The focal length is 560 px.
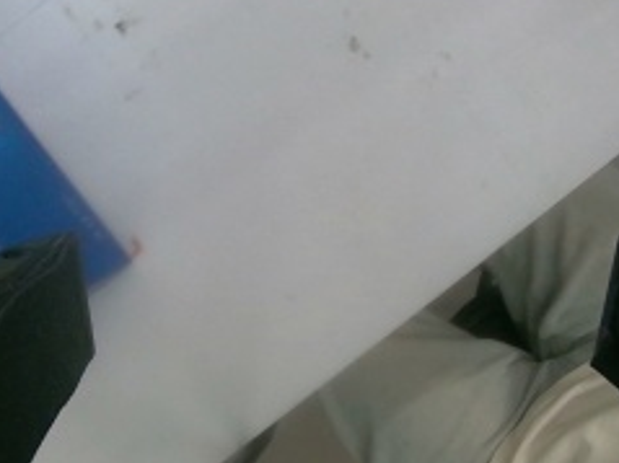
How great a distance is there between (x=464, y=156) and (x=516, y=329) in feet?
1.016

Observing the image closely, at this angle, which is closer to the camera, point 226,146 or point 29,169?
point 29,169

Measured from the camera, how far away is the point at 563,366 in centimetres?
53.3

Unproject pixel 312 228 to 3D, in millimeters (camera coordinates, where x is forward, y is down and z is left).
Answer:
(361, -2, -1)

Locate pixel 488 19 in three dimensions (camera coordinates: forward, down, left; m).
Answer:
(0.364, -0.136, -0.114)

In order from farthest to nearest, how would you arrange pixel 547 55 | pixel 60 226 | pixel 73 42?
1. pixel 547 55
2. pixel 73 42
3. pixel 60 226

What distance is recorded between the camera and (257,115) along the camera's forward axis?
0.353 m

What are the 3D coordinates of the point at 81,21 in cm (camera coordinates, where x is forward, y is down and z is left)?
(33.8, -12.8, 13.9)

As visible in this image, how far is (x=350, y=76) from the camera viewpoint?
0.357 m

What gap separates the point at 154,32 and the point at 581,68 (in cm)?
27.5

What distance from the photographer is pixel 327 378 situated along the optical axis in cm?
37.0

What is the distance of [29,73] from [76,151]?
0.054 m

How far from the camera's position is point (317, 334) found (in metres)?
0.366

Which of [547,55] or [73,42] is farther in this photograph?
[547,55]

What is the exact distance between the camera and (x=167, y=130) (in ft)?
1.141

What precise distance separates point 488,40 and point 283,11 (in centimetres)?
13.2

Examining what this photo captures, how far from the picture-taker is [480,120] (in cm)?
36.8

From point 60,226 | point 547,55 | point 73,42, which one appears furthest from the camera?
point 547,55

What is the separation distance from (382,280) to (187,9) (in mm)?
210

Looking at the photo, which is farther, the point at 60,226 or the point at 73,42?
the point at 73,42

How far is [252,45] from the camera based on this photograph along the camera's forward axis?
1.146 ft

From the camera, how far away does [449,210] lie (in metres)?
0.370

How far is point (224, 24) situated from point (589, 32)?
23.6cm
